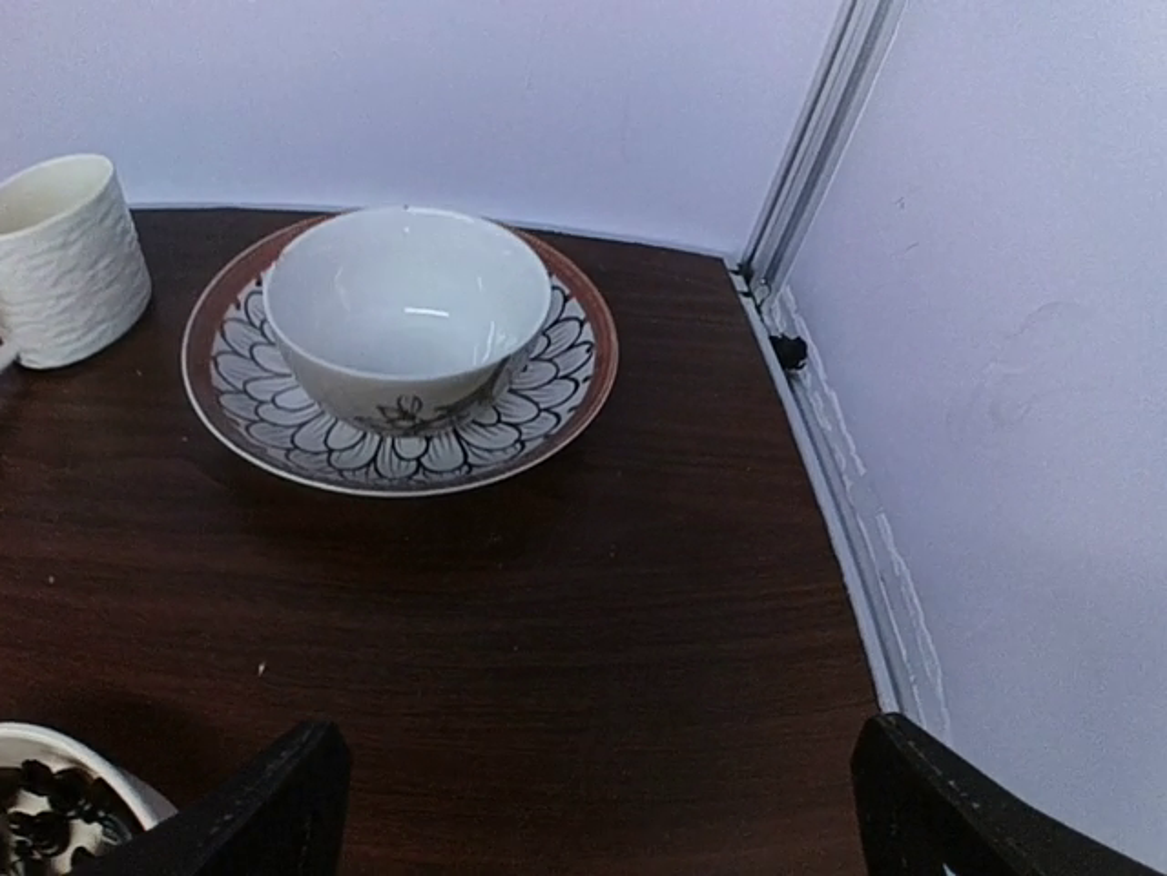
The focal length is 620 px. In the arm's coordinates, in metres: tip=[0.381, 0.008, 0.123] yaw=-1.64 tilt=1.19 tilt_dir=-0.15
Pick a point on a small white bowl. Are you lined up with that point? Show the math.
Small white bowl: pixel (407, 311)
Spot straight below the gripper: (535, 840)
Error right in the image ~ -0.076 m
Error up in the image ~ 0.210 m
Image right, in the arm's axes = (cos(yaw), sin(yaw)) = (cos(-1.64), sin(-1.64)) = (-0.069, -0.998)
Image up, in the arm's axes = (-sin(yaw), cos(yaw)) = (0.998, -0.069)
Move = error right * image right + error up * image up = -0.076 * (-0.069, -0.998) + 0.210 * (0.998, -0.069) = (0.215, 0.061) m
New position = tip + move = (0.381, 0.008) + (0.215, 0.061) = (0.596, 0.069) m
Length of the move = sqrt(0.215**2 + 0.061**2) = 0.223 m
Lined up (within 0.02 m)? 0.223 >= 0.02, so no
